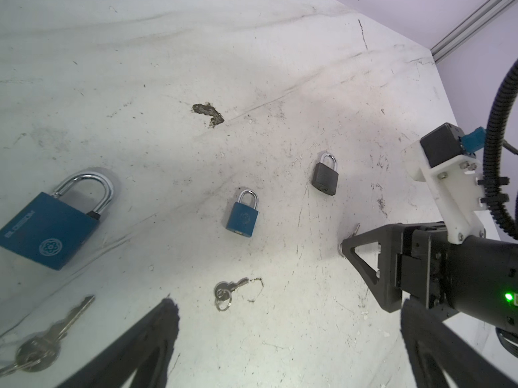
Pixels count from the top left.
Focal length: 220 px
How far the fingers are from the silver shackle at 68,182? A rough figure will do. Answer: About 0.18 m.
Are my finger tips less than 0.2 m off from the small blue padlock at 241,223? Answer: Yes
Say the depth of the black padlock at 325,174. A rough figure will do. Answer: Around 0.27 m.
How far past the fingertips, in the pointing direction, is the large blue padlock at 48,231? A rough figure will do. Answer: 0.06 m forward.
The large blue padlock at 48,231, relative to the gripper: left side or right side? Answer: Looks like left.
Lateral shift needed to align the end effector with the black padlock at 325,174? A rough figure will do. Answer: Roughly 0.04 m to the right for the black padlock at 325,174.
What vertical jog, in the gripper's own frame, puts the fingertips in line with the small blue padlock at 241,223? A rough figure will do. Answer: The up/down move of the end effector in its own frame that lines it up with the small blue padlock at 241,223 is 0.03 m down.
